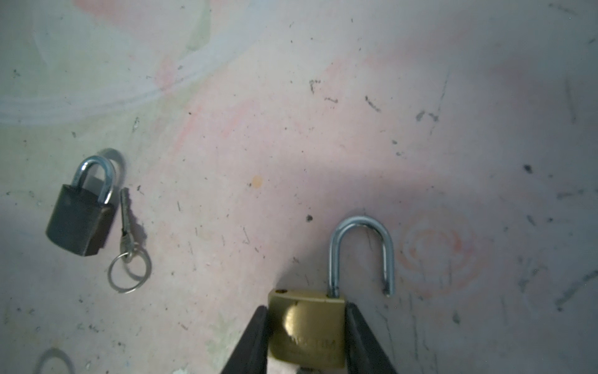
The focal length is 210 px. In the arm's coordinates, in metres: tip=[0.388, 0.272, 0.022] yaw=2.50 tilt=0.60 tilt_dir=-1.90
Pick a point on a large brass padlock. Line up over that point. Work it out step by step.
Large brass padlock: pixel (307, 333)
Spot straight below the gripper: (302, 316)
Gap right in the picture ≈ 0.004 m
Gap up in the picture ≈ -0.004 m
Picture right, in the arm's axes = (cos(yaw), sin(yaw)) = (cos(2.50), sin(2.50)) = (-0.801, 0.598)
Picture up, in the arm's axes = (-sin(yaw), cos(yaw)) = (-0.598, -0.801)
Move = gap right * picture right + gap up * picture up = 0.004 * (-0.801, 0.598) + (-0.004) * (-0.598, -0.801) = (-0.001, 0.006) m
Goal = tip + move = (0.388, 0.272) + (-0.001, 0.006) = (0.387, 0.278) m
Distance to move = sqrt((-0.001)^2 + 0.006^2) = 0.006 m
Lined up already (within 0.02 m)? 0.006 < 0.02, so yes
